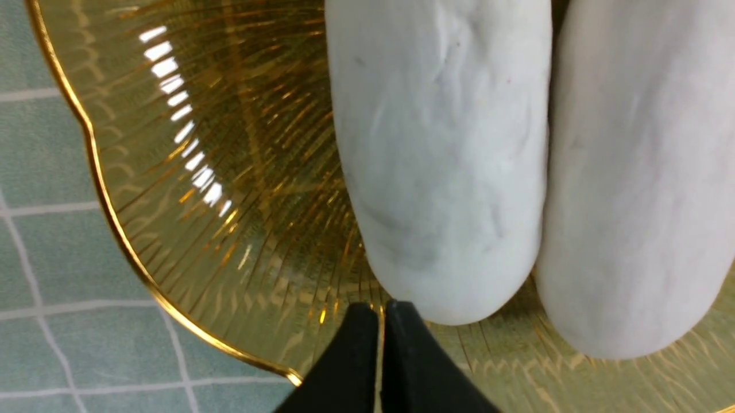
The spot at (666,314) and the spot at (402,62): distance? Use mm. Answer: About 92 mm
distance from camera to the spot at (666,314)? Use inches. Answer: About 5.2 in
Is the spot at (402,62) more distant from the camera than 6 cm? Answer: Yep
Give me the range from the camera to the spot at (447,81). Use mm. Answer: About 107 mm
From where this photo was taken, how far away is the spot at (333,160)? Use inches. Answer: About 6.7 in
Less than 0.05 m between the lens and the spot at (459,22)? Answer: Nope
